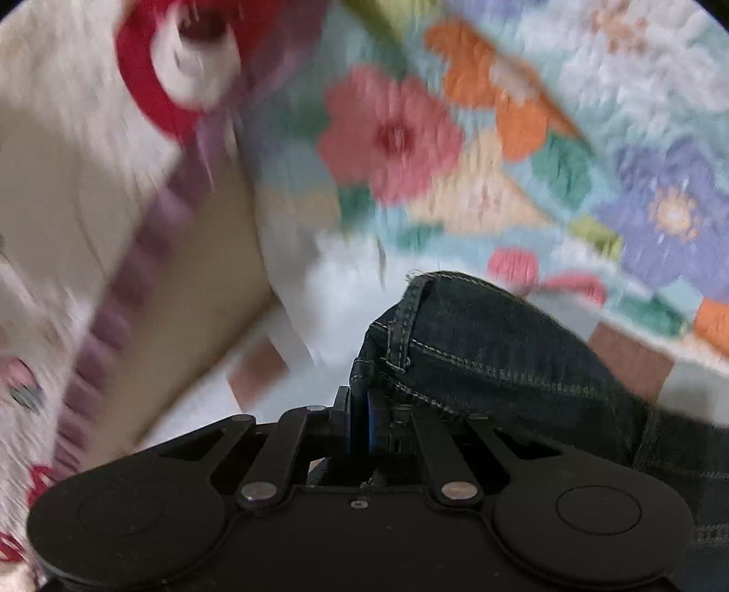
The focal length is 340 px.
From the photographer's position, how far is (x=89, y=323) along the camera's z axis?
0.273 meters

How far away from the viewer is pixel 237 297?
386mm

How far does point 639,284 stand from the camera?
6.71 inches

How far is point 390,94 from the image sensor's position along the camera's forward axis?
11.52 inches

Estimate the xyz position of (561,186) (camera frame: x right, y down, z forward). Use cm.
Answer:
(17.6, -11.3, 24.4)

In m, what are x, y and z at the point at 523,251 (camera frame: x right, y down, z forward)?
(0.128, -0.050, 0.241)

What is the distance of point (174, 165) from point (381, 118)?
0.208 meters

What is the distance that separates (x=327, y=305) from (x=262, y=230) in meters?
0.114

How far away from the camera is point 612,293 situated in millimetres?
184

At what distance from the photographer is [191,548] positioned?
1.50 inches

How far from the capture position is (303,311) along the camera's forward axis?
34.5cm

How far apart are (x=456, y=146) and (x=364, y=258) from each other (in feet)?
0.540

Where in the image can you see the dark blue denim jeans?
[500,359]

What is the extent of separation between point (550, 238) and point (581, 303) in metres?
0.066

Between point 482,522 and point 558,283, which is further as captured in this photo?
point 558,283

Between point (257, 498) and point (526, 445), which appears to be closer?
point (257, 498)

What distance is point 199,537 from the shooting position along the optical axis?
1.61 inches

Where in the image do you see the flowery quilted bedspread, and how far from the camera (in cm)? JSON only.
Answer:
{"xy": [523, 173], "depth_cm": 27.4}

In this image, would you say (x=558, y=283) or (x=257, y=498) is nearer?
(x=257, y=498)
